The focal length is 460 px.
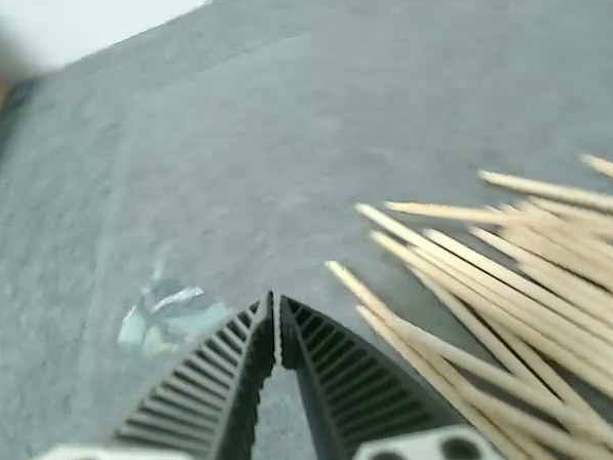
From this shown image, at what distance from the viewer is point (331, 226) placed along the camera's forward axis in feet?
0.82

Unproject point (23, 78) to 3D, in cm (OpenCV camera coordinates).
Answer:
(-28.6, -15.3, 47.0)

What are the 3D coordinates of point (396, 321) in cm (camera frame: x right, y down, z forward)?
(4.1, 4.1, 20.8)

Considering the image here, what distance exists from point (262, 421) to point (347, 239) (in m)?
0.10

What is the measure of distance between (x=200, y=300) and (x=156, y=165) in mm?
121

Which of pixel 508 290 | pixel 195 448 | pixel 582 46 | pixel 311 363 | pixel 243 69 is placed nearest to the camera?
pixel 195 448

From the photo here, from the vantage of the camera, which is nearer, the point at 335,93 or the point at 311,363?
the point at 311,363

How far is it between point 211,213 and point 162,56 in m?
0.19

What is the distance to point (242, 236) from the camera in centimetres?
26.9

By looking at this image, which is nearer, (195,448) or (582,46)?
(195,448)

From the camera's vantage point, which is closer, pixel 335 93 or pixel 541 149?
pixel 541 149

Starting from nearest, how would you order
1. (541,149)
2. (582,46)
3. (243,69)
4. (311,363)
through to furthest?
(311,363) < (541,149) < (582,46) < (243,69)

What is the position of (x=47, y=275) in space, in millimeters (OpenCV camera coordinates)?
(-172, 30, 311)

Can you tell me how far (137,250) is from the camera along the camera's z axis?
0.964 feet

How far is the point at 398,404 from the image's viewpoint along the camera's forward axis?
0.292ft

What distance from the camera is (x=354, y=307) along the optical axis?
0.732 feet

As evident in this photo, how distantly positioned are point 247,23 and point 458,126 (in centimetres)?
21.8

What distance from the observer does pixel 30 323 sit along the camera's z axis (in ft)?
0.96

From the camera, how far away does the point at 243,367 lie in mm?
99

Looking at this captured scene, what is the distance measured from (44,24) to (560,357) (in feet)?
1.59

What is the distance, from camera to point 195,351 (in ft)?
0.34

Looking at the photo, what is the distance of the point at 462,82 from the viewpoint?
0.27m

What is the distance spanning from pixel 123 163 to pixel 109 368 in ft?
0.51
